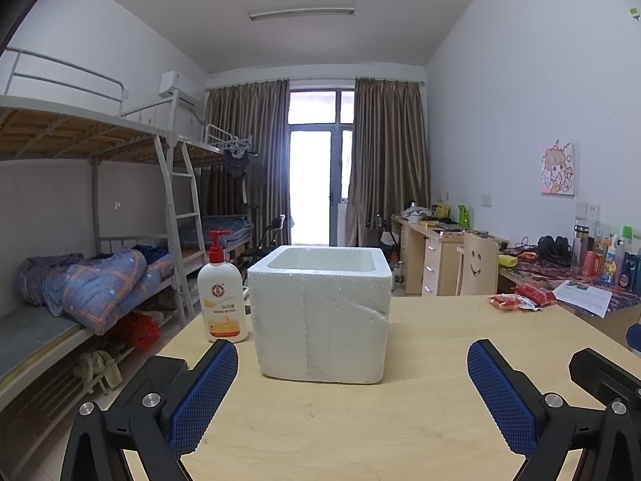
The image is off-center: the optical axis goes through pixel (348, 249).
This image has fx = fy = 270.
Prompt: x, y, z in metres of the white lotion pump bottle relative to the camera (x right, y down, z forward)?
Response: (-0.205, 0.049, 0.401)

